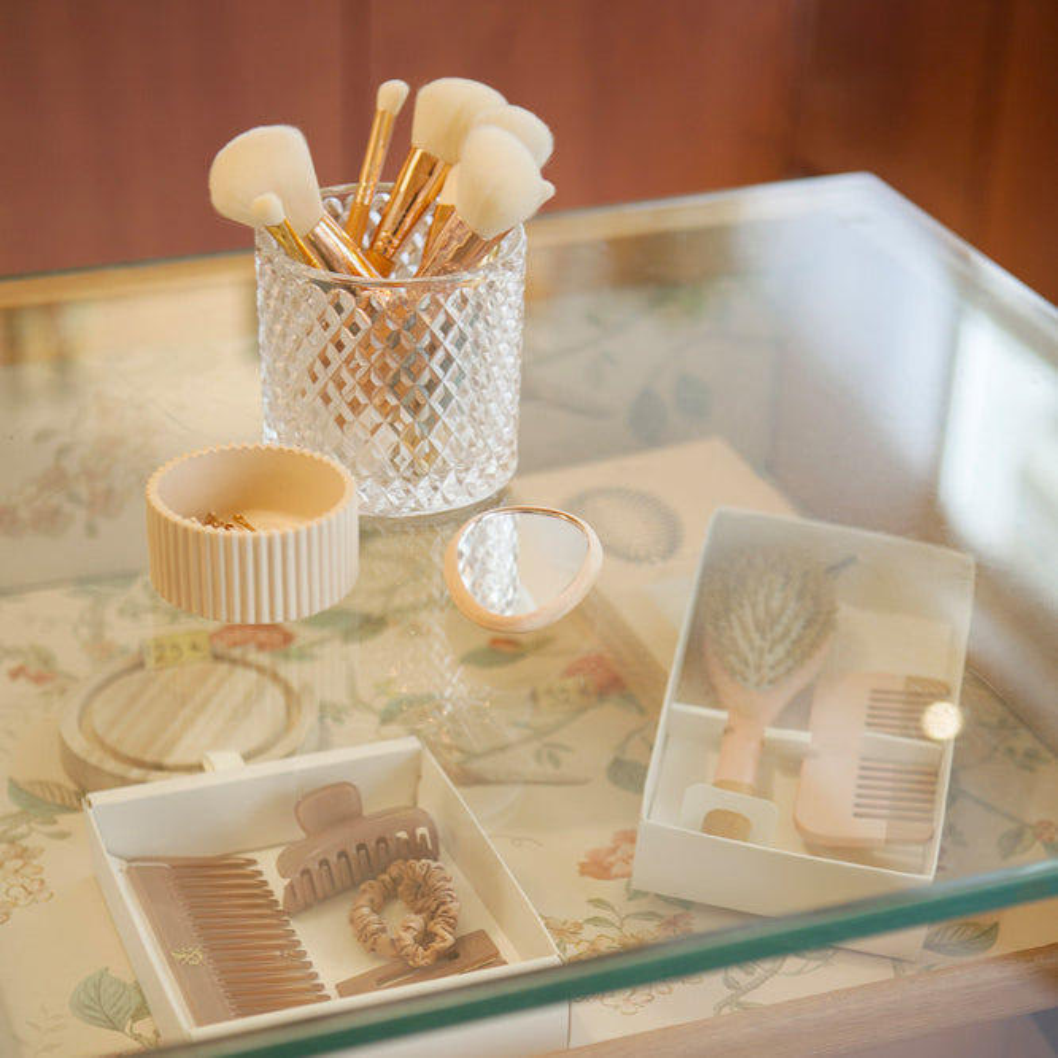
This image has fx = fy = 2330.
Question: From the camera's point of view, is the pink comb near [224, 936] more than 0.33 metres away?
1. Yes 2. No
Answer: 1

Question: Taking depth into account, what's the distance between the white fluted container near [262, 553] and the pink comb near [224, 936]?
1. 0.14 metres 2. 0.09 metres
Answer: 1

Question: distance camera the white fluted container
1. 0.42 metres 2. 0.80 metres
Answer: 2

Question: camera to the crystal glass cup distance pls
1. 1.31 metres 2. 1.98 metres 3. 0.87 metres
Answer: 3

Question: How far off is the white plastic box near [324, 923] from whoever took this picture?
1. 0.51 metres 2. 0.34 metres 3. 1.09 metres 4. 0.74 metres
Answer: 4

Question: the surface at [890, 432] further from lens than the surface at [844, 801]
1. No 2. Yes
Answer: 2

